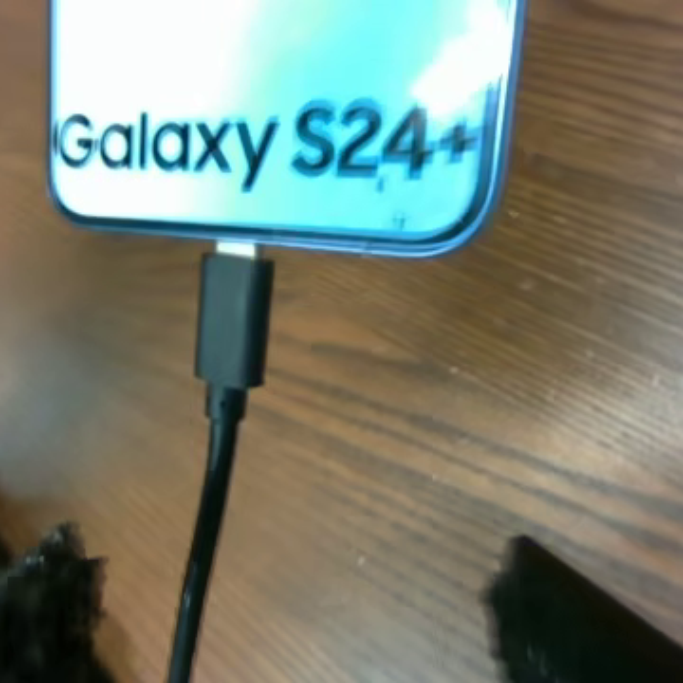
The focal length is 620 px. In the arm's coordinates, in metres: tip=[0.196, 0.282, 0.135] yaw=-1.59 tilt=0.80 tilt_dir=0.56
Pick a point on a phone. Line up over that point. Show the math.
Phone: at (270, 122)
Going straight down, the gripper lands at: (508, 513)
Error right in the picture ≈ 0.010 m, ignoring height (the point only appears left of the landing spot because of the viewpoint)
Error up in the picture ≈ 0.059 m
Picture right, in the arm's axes = (cos(yaw), sin(yaw)) = (cos(-1.59), sin(-1.59)) = (-0.019, -1.000)
Picture up, in the arm's axes = (-sin(yaw), cos(yaw)) = (1.000, -0.019)
Move = error right · picture right + error up · picture up = 0.010 · (-0.019, -1.000) + 0.059 · (1.000, -0.019) = (0.059, -0.011) m
New position = tip + move = (0.196, 0.282) + (0.059, -0.011) = (0.255, 0.271) m
Length of the move = √(0.059² + (-0.011)²) = 0.060 m
Already lined up (within 0.02 m)? 0.060 ≥ 0.02, so no
